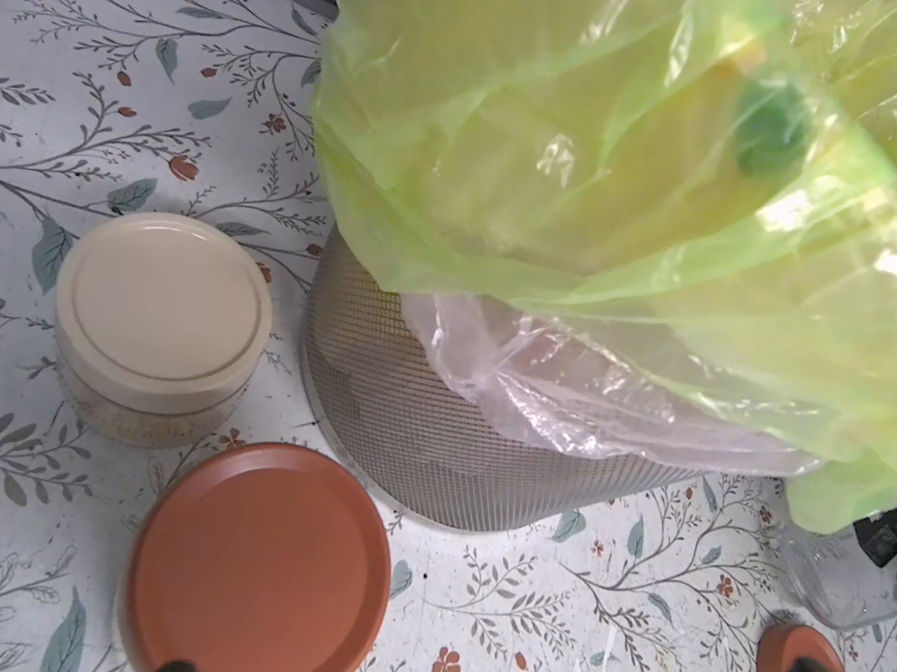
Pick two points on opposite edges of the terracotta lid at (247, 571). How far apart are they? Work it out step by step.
Actual size ≈ 7.8 cm
Endpoints: (160, 502), (359, 661)
Size in pixels = √((359 - 160)² + (661 - 502)²) = 255 px
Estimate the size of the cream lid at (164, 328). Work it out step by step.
Actual size ≈ 8.1 cm
Endpoints: (164, 213), (164, 414)
Size in pixels = 414 - 213 = 201 px
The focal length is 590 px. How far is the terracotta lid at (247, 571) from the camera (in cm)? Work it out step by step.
Depth = focal length × actual size / size in pixels = 590 × 7.8 / 255 = 18.0 cm
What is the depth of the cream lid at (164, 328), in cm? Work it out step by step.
Depth = focal length × actual size / size in pixels = 590 × 8.1 / 201 = 23.8 cm
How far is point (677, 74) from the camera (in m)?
0.10
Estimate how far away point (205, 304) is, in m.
0.25
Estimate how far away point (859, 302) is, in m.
0.11
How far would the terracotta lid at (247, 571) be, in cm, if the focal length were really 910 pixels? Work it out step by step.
Depth = focal length × actual size / size in pixels = 910 × 7.8 / 255 = 27.8 cm
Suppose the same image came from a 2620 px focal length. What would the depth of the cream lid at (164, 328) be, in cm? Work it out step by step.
Depth = focal length × actual size / size in pixels = 2620 × 8.1 / 201 = 105.6 cm
